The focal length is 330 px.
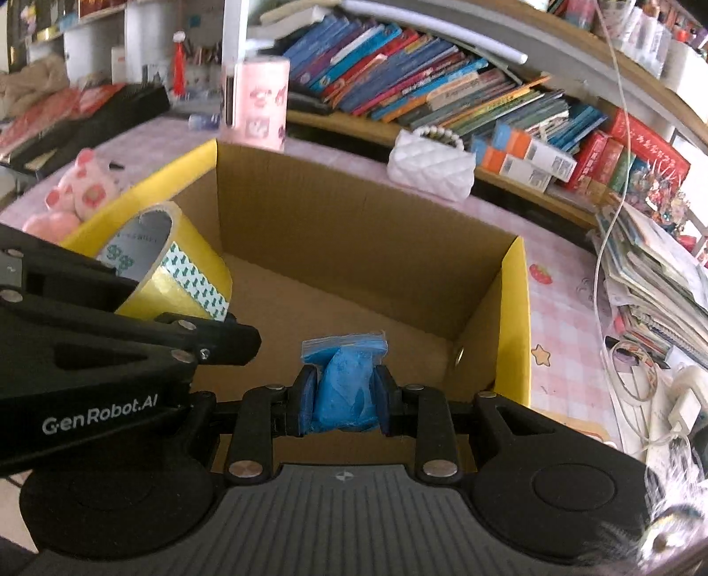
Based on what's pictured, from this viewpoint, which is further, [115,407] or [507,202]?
[507,202]

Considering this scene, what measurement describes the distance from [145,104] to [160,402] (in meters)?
0.758

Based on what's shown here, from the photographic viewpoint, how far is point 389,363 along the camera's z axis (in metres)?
0.256

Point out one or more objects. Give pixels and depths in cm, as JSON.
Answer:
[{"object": "box", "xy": [513, 319], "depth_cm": 15.6}, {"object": "bag", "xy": [343, 383], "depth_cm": 13.0}, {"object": "tape", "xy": [171, 266], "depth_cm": 11.4}]

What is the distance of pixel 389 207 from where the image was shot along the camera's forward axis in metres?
0.215

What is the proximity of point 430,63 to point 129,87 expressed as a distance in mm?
676

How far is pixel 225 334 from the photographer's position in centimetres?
12.7

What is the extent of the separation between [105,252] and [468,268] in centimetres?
23.6

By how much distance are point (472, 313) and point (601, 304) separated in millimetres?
277

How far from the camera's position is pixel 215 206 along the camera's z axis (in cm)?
26.5

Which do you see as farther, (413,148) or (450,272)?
(413,148)

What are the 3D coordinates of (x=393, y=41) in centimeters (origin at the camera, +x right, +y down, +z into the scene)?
(8.9, -42.9, 43.8)

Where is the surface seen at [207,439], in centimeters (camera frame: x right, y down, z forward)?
(-3.4, 3.7, 7.4)

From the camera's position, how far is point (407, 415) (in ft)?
0.310

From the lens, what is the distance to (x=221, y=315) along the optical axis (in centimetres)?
13.9

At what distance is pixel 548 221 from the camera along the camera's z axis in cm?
48.6

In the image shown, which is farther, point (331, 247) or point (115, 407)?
point (331, 247)

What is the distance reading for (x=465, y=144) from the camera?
0.495 meters
